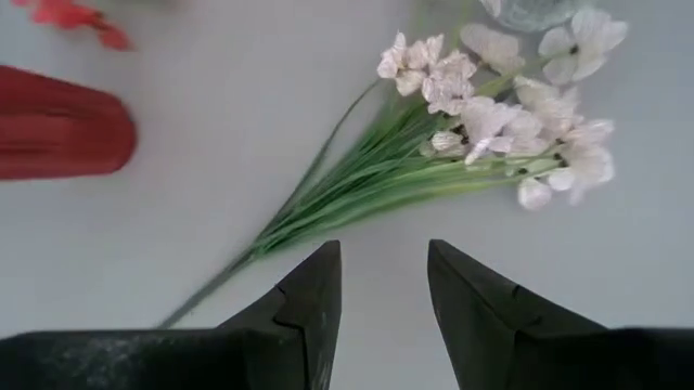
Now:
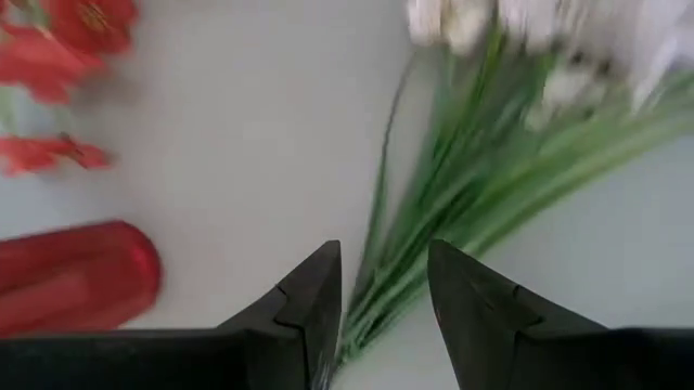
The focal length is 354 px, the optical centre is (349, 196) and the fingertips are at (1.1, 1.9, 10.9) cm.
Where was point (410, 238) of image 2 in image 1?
[327, 191]
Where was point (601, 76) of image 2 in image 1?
[464, 142]
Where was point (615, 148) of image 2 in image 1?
[455, 185]
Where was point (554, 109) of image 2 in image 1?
[436, 151]
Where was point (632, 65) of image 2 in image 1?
[473, 146]
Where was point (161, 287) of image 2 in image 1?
[129, 158]
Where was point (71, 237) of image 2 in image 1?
[70, 92]
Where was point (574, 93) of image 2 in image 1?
[446, 147]
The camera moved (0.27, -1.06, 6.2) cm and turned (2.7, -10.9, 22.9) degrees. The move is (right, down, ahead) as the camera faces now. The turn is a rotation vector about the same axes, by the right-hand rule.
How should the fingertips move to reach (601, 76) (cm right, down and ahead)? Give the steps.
In image 1: (464, 142)
Lens distortion: small
With the camera's turn undone = (464, 142) rotated by (-2.7, 10.9, -22.9) degrees = (511, 98)
Shift in x = 511 - 601 = -90 px
Pixels from centre = 511 - 349 = 162 px
Depth = (focal length * move right - pixels from centre * move ahead) / shift = (354 * 0.27 - 162 * 6.2) / (-90) = (95.58 - 1004.4) / (-90) = -908.82 / (-90) = 10.1 cm
Right of the camera = (x - centre x) * depth / focal length = (601 - 349) * 10.1 / 354 = 7.2 cm
Down from the camera = (y - centre y) * depth / focal length = (76 - 196) * 10.1 / 354 = -3.4 cm
From the fingertips = (right, down, depth) - fingertips = (7.2, -3.4, 10.1) - (1.1, 1.9, 10.9) = (6.1, -5.3, -0.8) cm
Between the fingers? no
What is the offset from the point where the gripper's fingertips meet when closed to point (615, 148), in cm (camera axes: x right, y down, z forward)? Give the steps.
In image 1: (455, 185)
Lens distortion: small
With the camera's turn undone = (455, 185) rotated by (-2.7, 10.9, -22.9) degrees = (521, 144)
Shift in x = 521 - 615 = -94 px
Pixels from centre = 521 - 349 = 172 px
Depth = (focal length * move right - pixels from centre * move ahead) / shift = (354 * 0.27 - 172 * 6.2) / (-94) = (95.58 - 1066.4) / (-94) = -970.82 / (-94) = 10.3 cm
Right of the camera = (x - centre x) * depth / focal length = (615 - 349) * 10.3 / 354 = 7.7 cm
Down from the camera = (y - centre y) * depth / focal length = (148 - 196) * 10.3 / 354 = -1.4 cm
From the fingertips = (right, down, depth) - fingertips = (7.7, -1.4, 10.3) - (1.1, 1.9, 10.9) = (6.6, -3.3, -0.6) cm
Between the fingers? no
